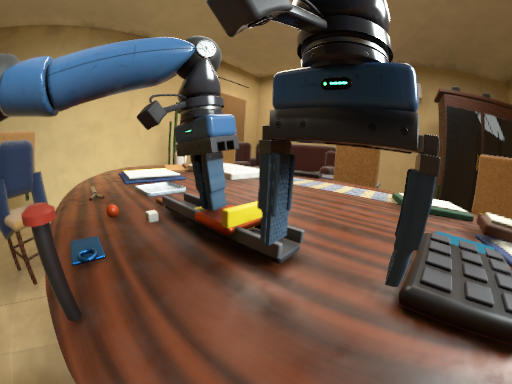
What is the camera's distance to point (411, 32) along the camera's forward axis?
1.76m

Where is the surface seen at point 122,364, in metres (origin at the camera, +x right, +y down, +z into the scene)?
(-0.085, 0.110, 0.073)

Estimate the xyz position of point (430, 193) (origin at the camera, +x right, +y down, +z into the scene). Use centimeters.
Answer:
(9.6, 0.1, 8.1)

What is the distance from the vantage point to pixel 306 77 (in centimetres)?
10.8

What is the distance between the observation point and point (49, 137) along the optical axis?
6.059ft

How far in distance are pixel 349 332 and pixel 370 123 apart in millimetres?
150

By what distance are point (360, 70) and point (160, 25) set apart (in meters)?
4.02

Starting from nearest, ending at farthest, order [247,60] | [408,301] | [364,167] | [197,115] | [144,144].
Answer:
[408,301], [197,115], [364,167], [144,144], [247,60]

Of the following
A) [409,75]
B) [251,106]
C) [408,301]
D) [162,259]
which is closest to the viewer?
[409,75]

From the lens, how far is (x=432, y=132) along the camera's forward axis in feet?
9.11

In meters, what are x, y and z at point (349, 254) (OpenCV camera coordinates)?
(0.130, 0.087, 0.250)

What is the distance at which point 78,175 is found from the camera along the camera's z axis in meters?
2.38

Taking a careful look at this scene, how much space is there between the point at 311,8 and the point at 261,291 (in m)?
0.23

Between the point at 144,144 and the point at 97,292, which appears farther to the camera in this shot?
the point at 144,144

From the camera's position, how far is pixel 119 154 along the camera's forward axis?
114.99 inches

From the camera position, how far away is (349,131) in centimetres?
9.9

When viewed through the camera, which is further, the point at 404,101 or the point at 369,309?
the point at 369,309

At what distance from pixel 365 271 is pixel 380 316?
0.262ft

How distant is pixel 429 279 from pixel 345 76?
0.19m

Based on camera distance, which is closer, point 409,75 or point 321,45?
point 409,75

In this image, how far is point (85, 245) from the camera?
19.4cm

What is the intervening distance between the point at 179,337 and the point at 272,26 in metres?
3.88

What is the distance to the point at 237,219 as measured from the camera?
0.783ft
